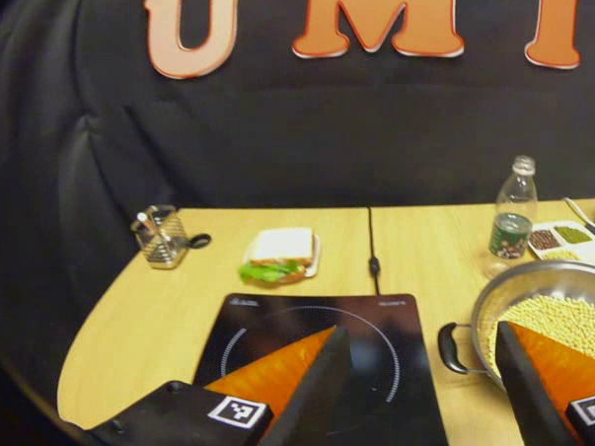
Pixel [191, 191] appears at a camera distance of 33.4 in.
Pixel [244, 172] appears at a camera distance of 30.1 in.
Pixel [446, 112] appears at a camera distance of 21.4 in.
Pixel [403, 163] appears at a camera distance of 25.4 in.
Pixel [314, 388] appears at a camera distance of 4.0 in.
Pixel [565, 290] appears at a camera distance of 12.1 in.
